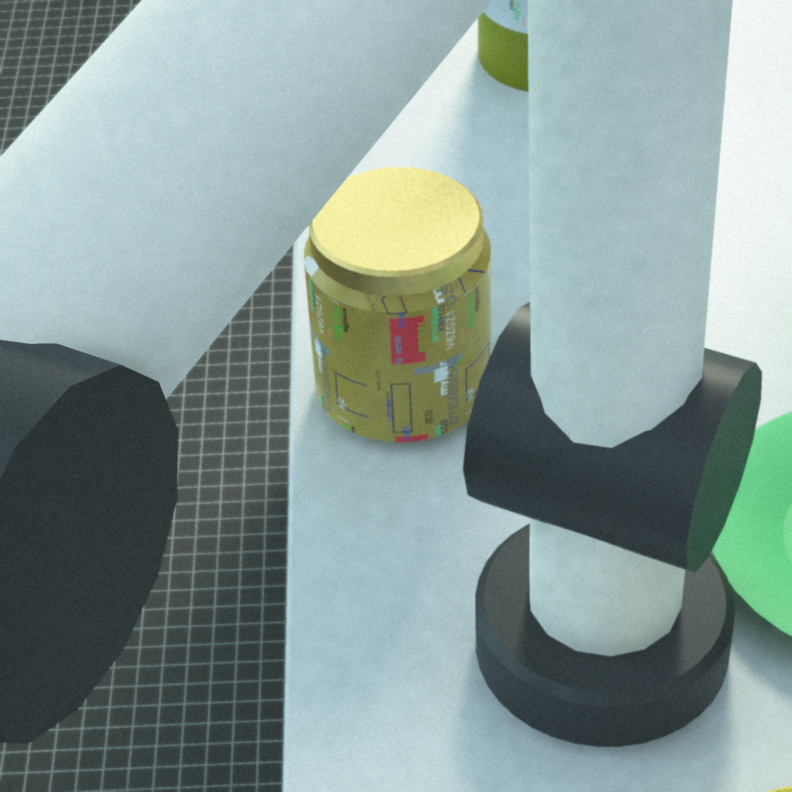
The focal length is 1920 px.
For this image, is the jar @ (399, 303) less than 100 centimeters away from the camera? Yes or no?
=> yes
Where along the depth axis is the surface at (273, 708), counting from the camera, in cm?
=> 171.5 centimeters
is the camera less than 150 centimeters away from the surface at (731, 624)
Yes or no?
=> yes
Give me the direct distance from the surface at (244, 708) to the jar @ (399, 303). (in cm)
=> 92.5 centimeters
